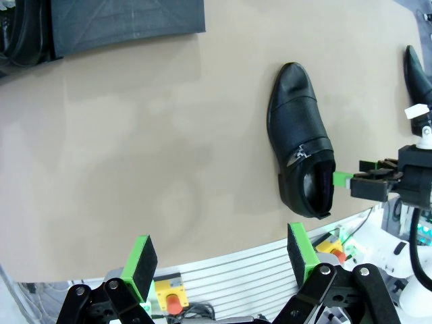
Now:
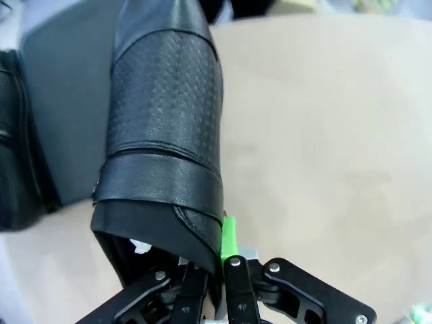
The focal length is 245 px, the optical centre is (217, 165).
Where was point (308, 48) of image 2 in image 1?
out of view
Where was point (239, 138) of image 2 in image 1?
[221, 28]
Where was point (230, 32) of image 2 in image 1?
out of view
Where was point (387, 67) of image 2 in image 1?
[346, 15]
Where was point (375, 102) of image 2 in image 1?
[331, 35]
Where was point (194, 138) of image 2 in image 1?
moved
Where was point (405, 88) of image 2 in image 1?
[357, 34]
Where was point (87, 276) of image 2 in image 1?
[55, 141]
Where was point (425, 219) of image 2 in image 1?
[359, 139]
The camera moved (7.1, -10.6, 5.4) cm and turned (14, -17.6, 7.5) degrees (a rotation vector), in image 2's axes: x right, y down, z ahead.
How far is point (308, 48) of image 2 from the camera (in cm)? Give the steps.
Match in image 1: out of view, so can't triangulate
Depth ≈ 35.1 cm
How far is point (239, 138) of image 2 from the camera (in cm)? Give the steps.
Match in image 1: (221, 28)
Lens distortion: too large to triangulate
Depth ≈ 34.6 cm
